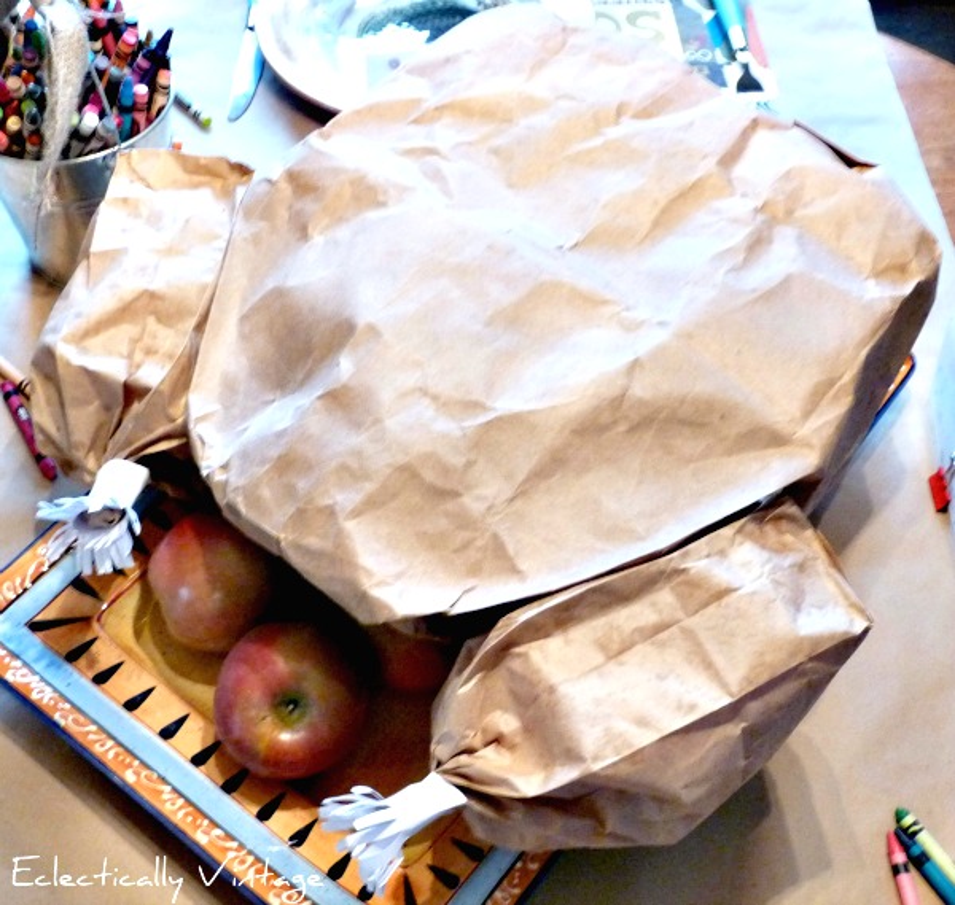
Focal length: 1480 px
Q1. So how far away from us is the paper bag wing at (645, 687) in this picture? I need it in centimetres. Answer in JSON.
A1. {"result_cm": 63.0}

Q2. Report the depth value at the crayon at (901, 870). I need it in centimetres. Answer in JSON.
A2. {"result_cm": 73.5}

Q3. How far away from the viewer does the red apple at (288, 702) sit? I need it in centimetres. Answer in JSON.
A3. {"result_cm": 71.1}

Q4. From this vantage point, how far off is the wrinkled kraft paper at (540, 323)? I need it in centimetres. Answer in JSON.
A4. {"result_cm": 69.5}

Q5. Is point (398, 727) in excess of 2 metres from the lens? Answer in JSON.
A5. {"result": false}

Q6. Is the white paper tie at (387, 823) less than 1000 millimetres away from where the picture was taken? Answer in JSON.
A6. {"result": true}

